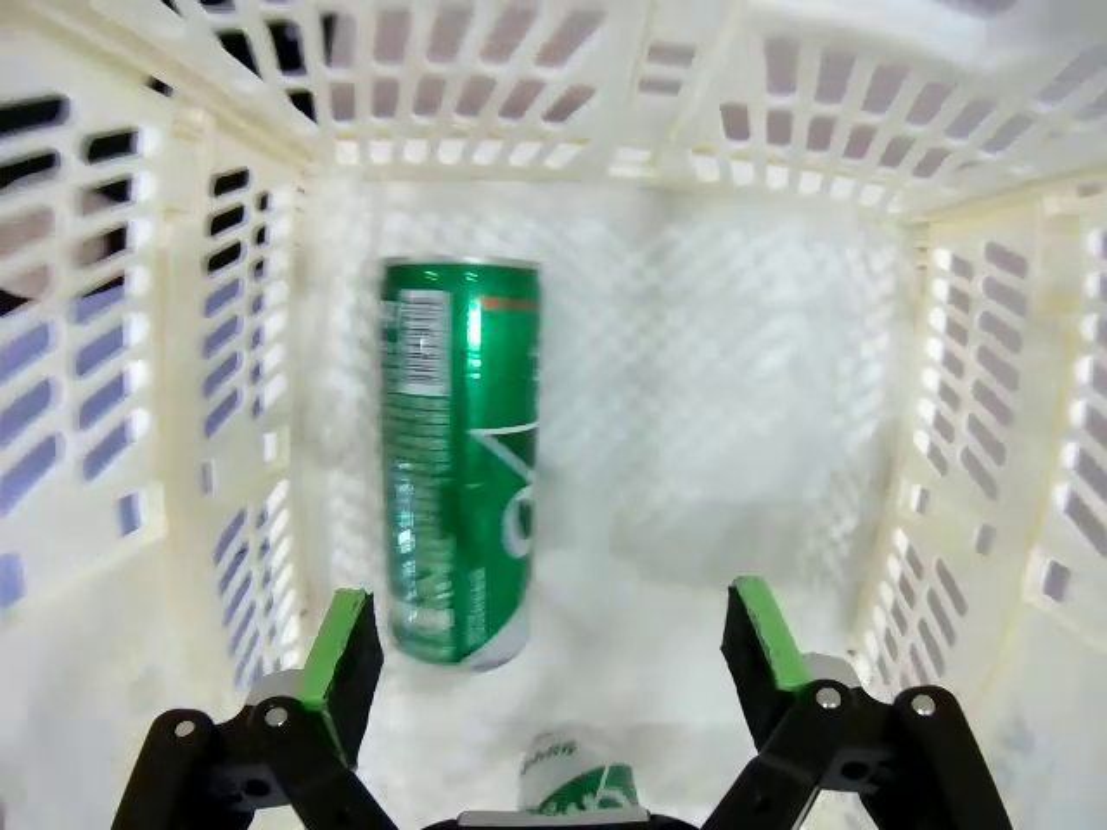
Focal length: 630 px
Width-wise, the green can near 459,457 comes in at 1.8 inches.
